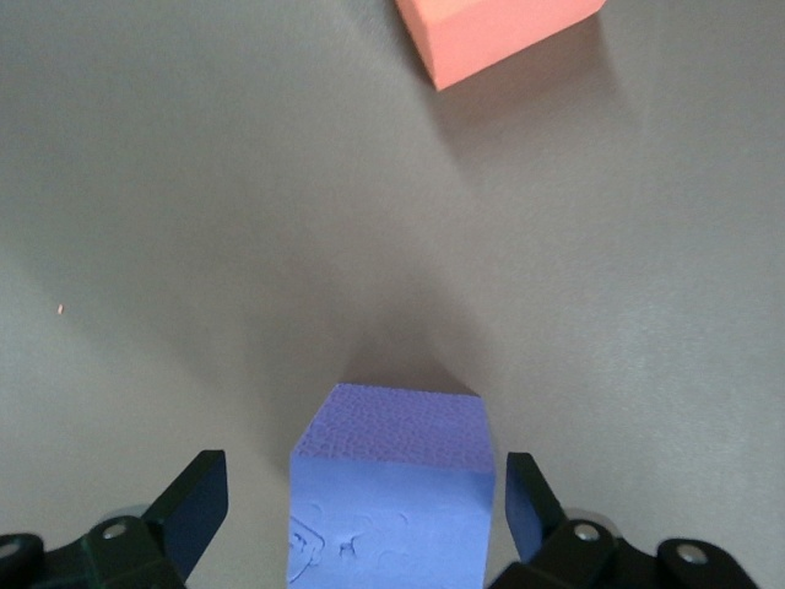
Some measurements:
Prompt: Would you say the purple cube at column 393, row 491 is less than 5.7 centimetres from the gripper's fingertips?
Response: yes

